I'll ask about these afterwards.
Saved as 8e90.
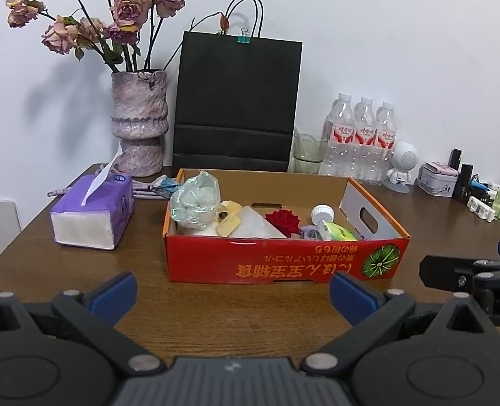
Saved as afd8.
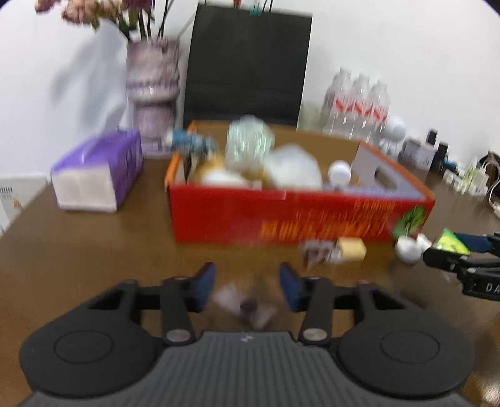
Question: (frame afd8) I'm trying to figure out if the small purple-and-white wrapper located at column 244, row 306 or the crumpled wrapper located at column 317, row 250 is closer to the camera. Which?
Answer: The small purple-and-white wrapper.

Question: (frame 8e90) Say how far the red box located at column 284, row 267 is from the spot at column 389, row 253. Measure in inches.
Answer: 6.0 in.

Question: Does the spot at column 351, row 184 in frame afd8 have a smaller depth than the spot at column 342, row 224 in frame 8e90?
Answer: Yes.

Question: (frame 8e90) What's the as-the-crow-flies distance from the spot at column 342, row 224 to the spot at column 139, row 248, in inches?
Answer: 14.2 in.

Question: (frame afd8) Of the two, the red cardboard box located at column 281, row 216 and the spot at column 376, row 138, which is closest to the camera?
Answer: The red cardboard box located at column 281, row 216.

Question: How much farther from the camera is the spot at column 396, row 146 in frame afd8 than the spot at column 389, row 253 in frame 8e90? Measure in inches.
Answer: 9.2 in.

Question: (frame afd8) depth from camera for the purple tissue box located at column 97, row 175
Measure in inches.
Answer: 9.3 in.

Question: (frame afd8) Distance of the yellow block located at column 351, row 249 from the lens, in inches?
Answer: 9.5 in.

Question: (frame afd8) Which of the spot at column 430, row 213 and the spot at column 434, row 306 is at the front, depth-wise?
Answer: The spot at column 434, row 306.

